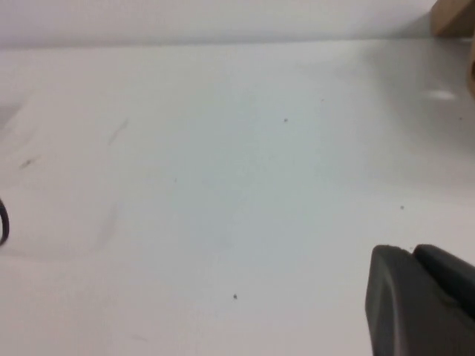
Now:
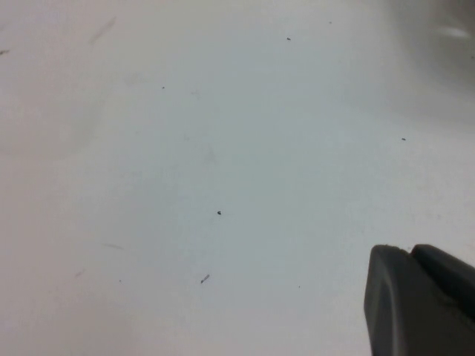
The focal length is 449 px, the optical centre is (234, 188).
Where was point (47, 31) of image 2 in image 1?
[67, 138]
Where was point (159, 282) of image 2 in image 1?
out of view
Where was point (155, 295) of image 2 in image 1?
out of view
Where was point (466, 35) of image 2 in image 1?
[454, 97]
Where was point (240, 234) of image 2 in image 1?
[255, 324]
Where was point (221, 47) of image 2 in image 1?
[225, 135]
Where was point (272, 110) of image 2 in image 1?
[275, 194]
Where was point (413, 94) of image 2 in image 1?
[407, 164]
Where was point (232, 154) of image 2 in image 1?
[242, 242]
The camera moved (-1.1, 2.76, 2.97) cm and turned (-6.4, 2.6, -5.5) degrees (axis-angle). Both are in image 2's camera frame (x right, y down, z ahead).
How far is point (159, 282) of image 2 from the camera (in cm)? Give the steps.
In image 1: out of view, so can't triangulate
Estimated depth: about 24.9 cm
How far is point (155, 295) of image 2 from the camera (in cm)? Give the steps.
In image 1: out of view, so can't triangulate
Estimated depth: about 24.3 cm
